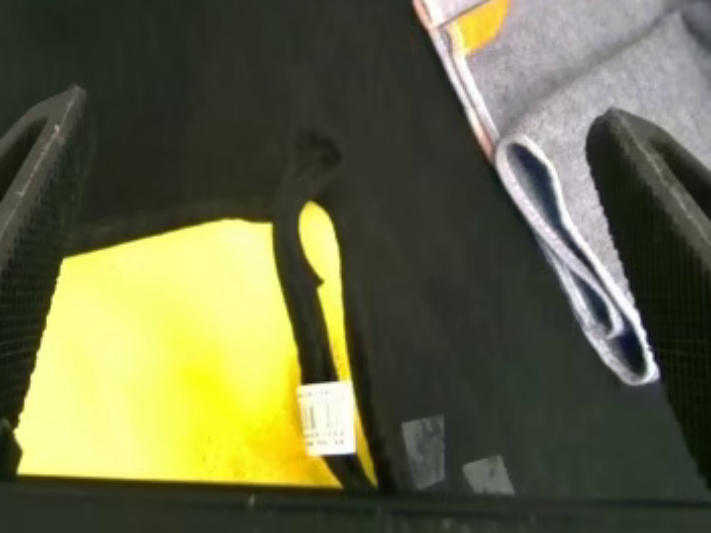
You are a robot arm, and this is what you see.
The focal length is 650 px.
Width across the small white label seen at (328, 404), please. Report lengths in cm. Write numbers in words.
Two centimetres

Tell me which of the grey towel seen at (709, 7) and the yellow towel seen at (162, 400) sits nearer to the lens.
The yellow towel

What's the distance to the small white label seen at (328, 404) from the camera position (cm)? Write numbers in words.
Twenty-three centimetres

